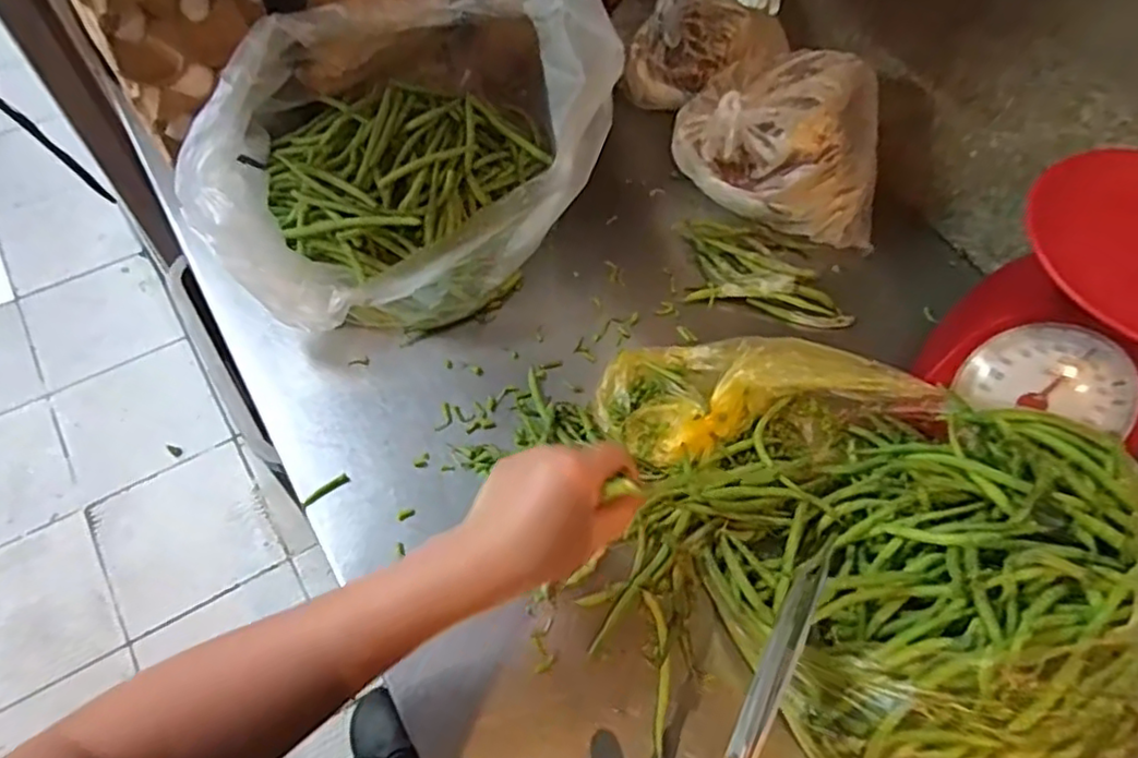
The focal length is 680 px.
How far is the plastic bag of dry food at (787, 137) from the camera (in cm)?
57.3
